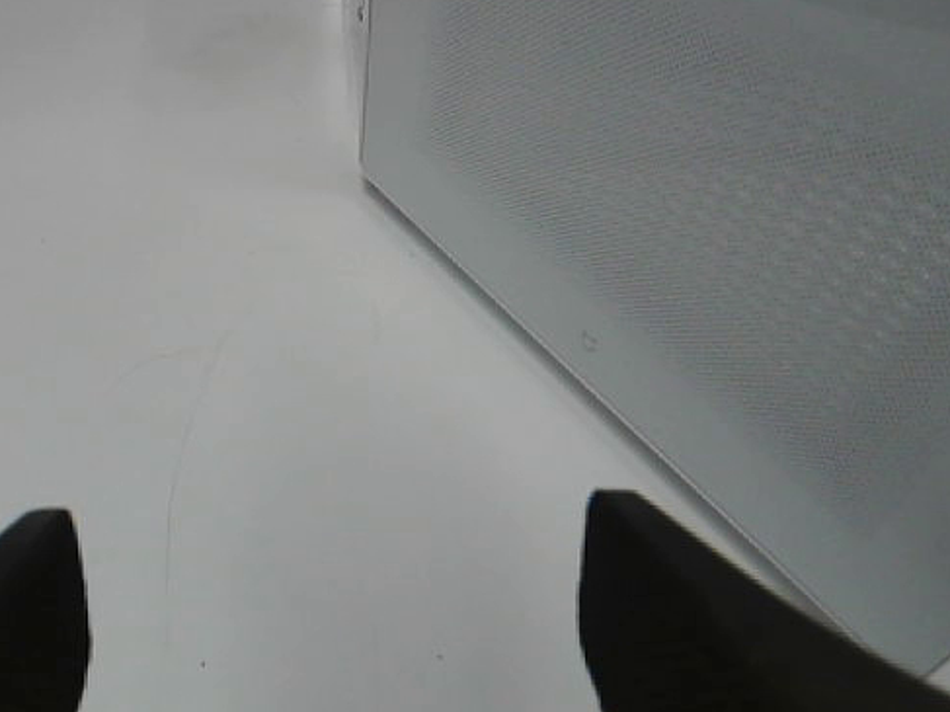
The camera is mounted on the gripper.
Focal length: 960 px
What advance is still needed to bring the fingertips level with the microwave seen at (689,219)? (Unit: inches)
Approximately 9.5 inches
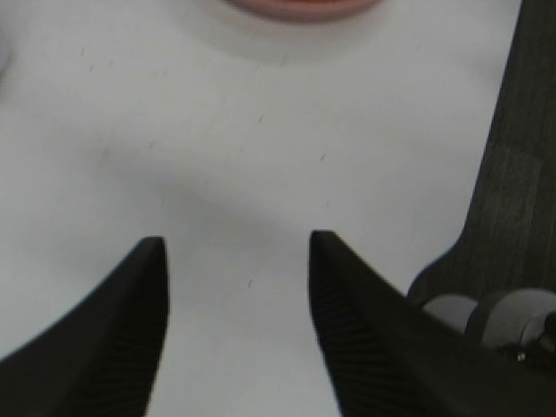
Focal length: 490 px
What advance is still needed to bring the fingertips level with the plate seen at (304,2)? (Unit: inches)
Approximately 11.2 inches
